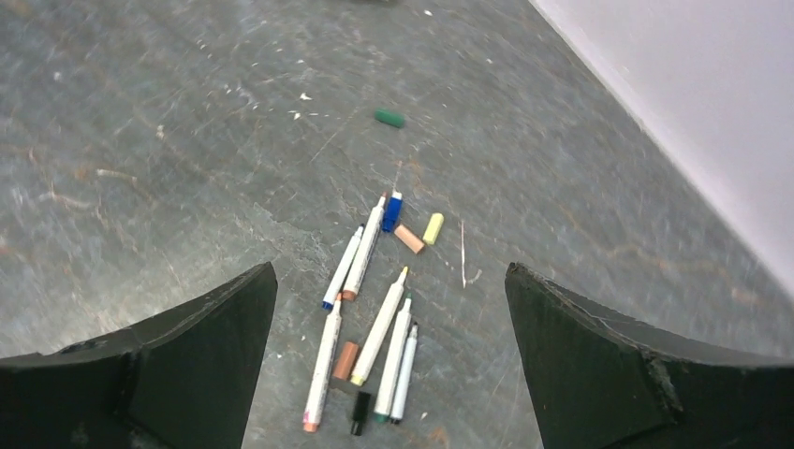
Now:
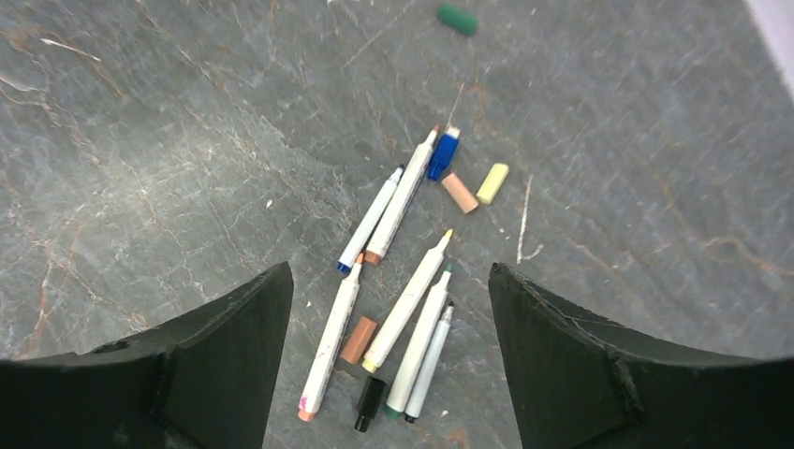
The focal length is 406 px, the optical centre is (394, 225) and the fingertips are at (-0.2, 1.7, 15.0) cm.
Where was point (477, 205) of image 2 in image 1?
[424, 246]
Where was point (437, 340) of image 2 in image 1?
[408, 354]
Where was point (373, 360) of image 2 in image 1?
[359, 375]
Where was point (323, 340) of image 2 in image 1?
[317, 364]
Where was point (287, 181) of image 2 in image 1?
[278, 247]
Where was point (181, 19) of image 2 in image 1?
[192, 144]
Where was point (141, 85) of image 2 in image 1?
[166, 192]
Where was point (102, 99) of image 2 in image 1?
[138, 205]
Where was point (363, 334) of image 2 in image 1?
[348, 355]
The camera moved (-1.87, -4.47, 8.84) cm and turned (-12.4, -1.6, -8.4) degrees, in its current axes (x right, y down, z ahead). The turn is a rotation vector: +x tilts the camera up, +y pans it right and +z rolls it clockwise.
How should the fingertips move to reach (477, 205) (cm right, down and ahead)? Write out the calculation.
Same point in image 1: (424, 246)
Lens distortion: small
Without the rotation = (424, 246) rotated by (12.4, 1.6, 8.4) degrees = (439, 163)
Parallax in y = 163 - 205 = -42 px
Pixels from centre = 163 - 225 = -62 px
Depth = (focal length · move down - pixels from centre · move ahead) / parallax = (406 · (-4.47) - (-62) · 8.84) / (-42) = (-1814.82 - (-548.08)) / (-42) = -1266.74 / (-42) = 30.2 cm
Right of the camera = (x - centre x) · depth / focal length = (477 - 394) · 30.2 / 406 = 6.2 cm
Down from the camera = (y - centre y) · depth / focal length = (205 - 225) · 30.2 / 406 = -1.5 cm
Offset = (right, down, depth) - fingertips = (6.2, -1.5, 30.2) - (-0.2, 1.7, 15.0) = (6.4, -3.2, 15.2) cm
Would the fingertips close on that exact spot? no
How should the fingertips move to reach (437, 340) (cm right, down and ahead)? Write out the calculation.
Same point in image 1: (408, 354)
Lens distortion: small
Without the rotation = (408, 354) rotated by (12.4, 1.6, 8.4) degrees = (407, 264)
Parallax in y = 264 - 340 = -76 px
Pixels from centre = 264 - 225 = 39 px
Depth = (focal length · move down - pixels from centre · move ahead) / parallax = (406 · (-4.47) - 39 · 8.84) / (-76) = (-1814.82 - 344.76) / (-76) = -2159.58 / (-76) = 28.4 cm
Right of the camera = (x - centre x) · depth / focal length = (437 - 394) · 28.4 / 406 = 3.0 cm
Down from the camera = (y - centre y) · depth / focal length = (340 - 225) · 28.4 / 406 = 8.0 cm
Offset = (right, down, depth) - fingertips = (3.0, 8.0, 28.4) - (-0.2, 1.7, 15.0) = (3.2, 6.3, 13.4) cm
Would the fingertips close on that exact spot? no
